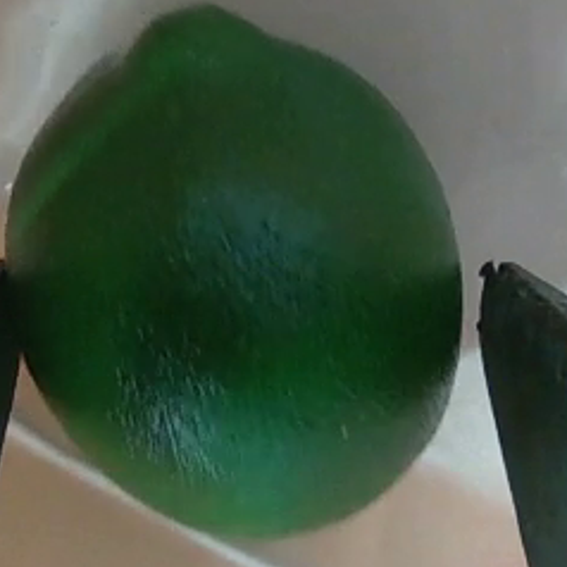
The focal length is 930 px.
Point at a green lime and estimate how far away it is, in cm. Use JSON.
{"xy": [237, 268], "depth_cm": 12.4}
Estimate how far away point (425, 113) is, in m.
0.16
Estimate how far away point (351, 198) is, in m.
0.13
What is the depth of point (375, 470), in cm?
13.7
